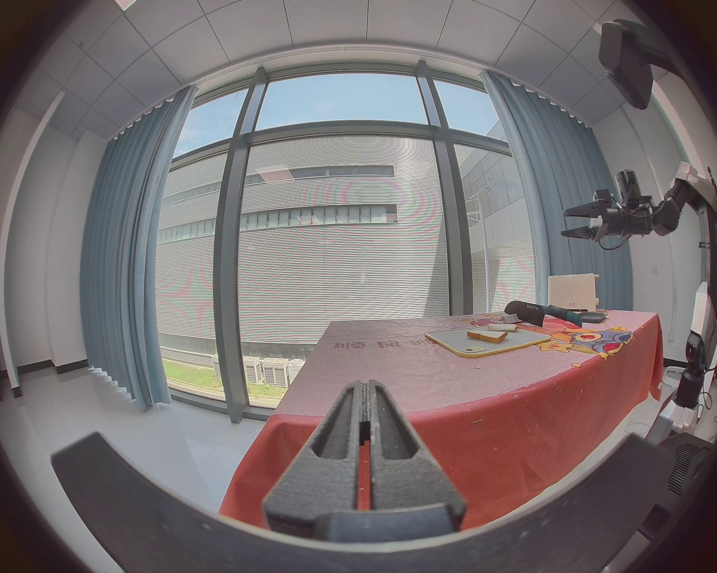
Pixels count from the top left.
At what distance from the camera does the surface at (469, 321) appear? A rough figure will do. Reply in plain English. Close to 0.6 metres.
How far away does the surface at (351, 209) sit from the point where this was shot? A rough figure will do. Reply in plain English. The surface at (351, 209) sits about 1.2 metres away.
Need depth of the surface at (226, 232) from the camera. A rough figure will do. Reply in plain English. 1.1 metres or so.
